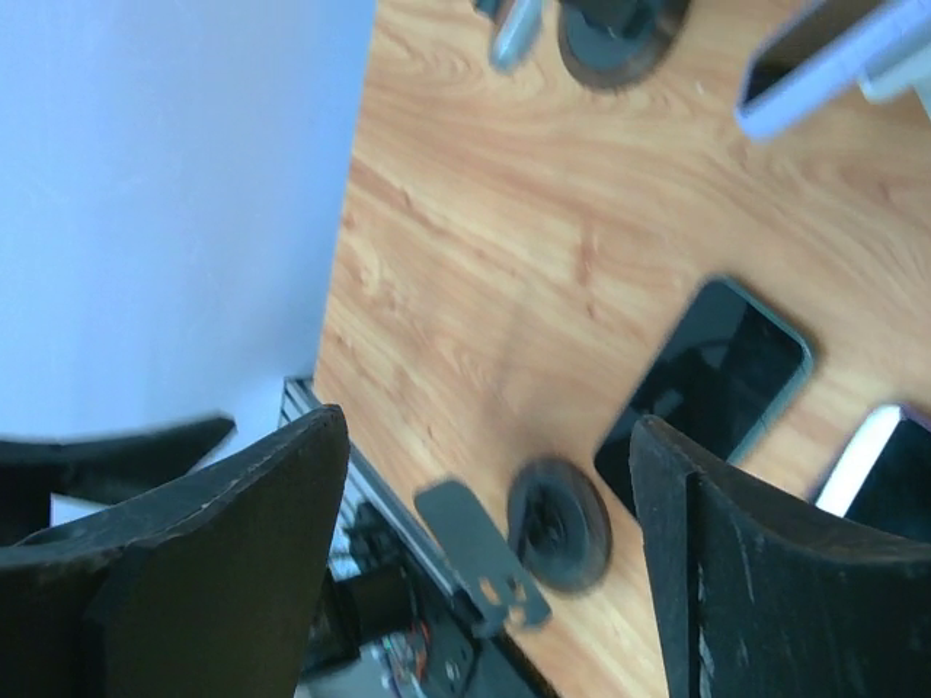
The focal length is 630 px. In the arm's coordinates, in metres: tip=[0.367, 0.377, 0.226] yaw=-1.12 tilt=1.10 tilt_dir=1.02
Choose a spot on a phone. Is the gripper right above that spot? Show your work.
Phone: pixel (720, 384)
Where the gripper would land: (829, 373)
Offset right in the picture: about -0.050 m
Offset up in the picture: about -0.008 m
Picture right, in the arm's axes = (cos(yaw), sin(yaw)) = (cos(-1.12), sin(-1.12)) = (0.436, -0.900)
Picture up, in the arm's axes = (-sin(yaw), cos(yaw)) = (0.900, 0.436)
Move = offset right * picture right + offset up * picture up = -0.050 * (0.436, -0.900) + (-0.008) * (0.900, 0.436) = (-0.029, 0.042) m
Target = tip + move = (0.367, 0.377) + (-0.029, 0.042) = (0.338, 0.419) m
Length of the move = sqrt((-0.029)^2 + 0.042^2) = 0.051 m
Lined up (within 0.02 m)? 0.051 >= 0.02, so no
